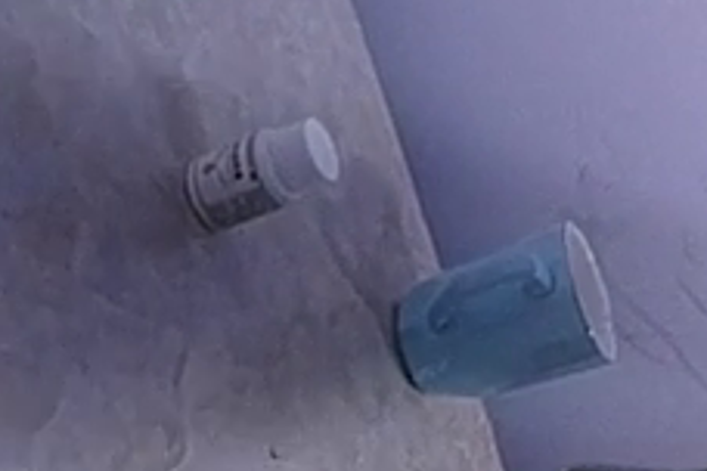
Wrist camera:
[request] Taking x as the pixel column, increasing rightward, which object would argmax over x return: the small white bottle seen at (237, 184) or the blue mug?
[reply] The blue mug
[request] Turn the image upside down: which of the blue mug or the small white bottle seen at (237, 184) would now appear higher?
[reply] The blue mug
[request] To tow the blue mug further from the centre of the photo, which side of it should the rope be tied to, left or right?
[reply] Right
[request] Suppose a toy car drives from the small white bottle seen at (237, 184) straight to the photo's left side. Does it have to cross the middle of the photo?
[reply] No
